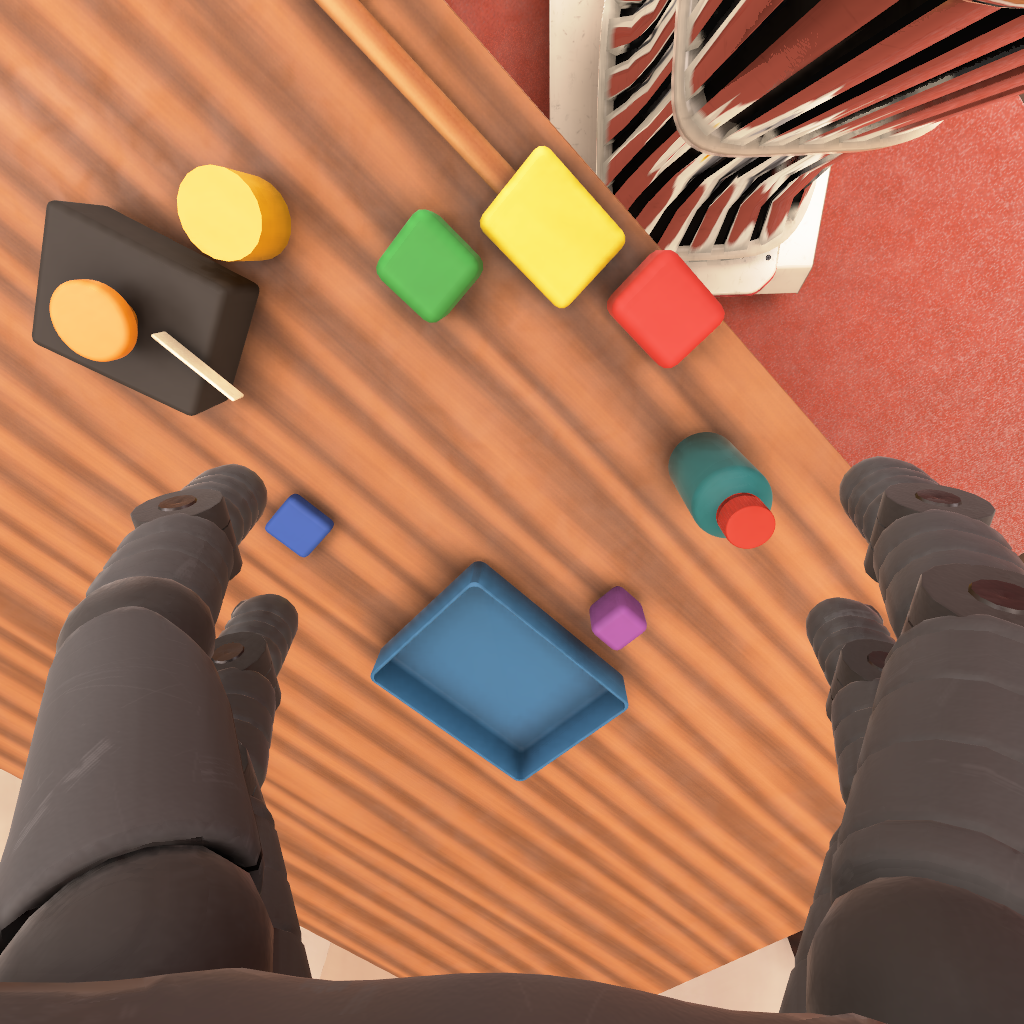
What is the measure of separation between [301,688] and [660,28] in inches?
32.61

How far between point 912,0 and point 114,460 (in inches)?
26.36

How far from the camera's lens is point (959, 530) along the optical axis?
8.6cm

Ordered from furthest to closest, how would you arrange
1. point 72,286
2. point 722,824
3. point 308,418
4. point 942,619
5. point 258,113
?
point 722,824
point 308,418
point 258,113
point 72,286
point 942,619

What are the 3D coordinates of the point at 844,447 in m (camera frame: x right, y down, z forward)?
(0.770, -0.149, 1.265)

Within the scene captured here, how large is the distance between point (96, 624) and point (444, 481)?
0.451 metres

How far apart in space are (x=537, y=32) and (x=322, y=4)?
2.685ft

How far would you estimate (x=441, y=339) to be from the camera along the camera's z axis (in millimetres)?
462

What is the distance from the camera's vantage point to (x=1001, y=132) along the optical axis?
1.000 metres

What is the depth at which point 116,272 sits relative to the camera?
1.296 feet

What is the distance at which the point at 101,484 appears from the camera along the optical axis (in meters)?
0.537

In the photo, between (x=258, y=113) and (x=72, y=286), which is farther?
(x=258, y=113)

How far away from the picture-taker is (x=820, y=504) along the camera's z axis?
50.9cm

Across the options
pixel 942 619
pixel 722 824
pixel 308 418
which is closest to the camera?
pixel 942 619

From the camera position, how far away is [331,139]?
15.93 inches

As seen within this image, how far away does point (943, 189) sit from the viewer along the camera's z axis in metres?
1.042

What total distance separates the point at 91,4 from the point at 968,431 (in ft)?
5.200

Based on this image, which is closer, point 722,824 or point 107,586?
point 107,586

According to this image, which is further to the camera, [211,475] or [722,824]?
[722,824]

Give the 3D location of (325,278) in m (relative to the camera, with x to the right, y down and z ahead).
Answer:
(-0.152, -0.190, 0.446)

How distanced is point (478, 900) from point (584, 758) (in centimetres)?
33.0

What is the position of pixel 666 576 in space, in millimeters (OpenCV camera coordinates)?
(155, 65, 550)

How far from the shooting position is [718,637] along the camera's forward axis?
57.8 cm
